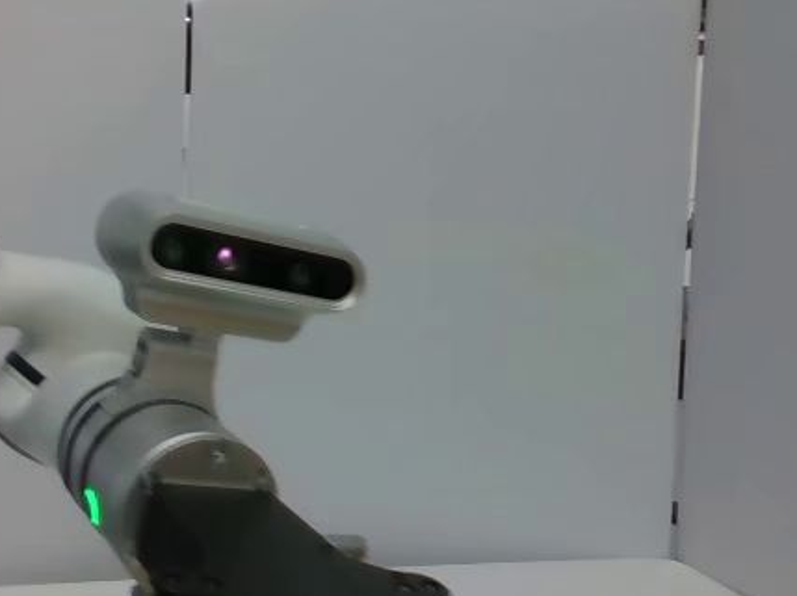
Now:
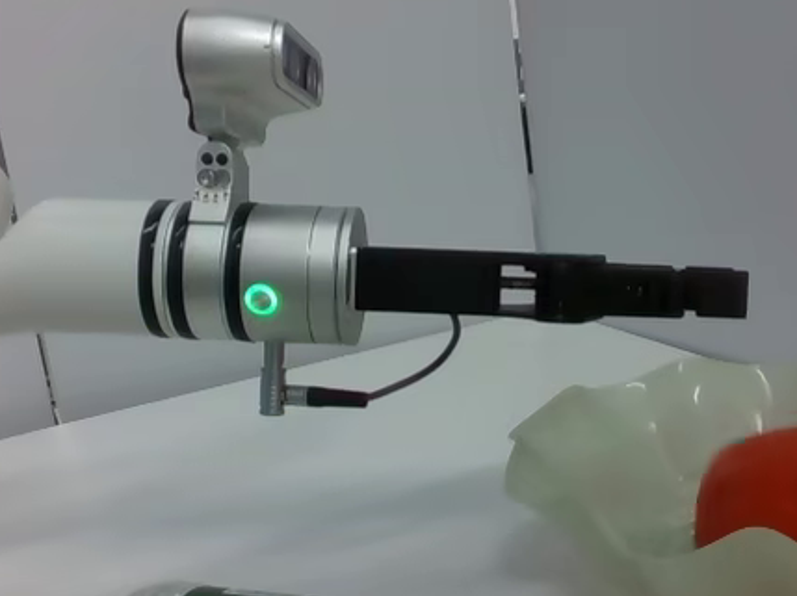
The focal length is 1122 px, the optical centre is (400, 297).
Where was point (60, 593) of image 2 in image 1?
out of view
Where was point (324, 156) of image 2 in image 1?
[479, 363]
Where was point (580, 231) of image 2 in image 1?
[723, 487]
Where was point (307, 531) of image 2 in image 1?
out of view
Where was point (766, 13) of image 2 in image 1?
out of view
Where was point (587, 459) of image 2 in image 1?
out of view
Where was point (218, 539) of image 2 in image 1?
out of view
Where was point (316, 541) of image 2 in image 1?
out of view
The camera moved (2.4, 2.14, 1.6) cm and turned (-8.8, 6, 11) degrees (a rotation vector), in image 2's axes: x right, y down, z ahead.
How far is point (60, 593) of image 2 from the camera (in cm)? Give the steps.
Match in image 1: out of view, so can't triangulate
Depth ≈ 54.4 cm
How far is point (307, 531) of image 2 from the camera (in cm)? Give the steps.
Match in image 1: out of view, so can't triangulate
Depth ≈ 57.6 cm
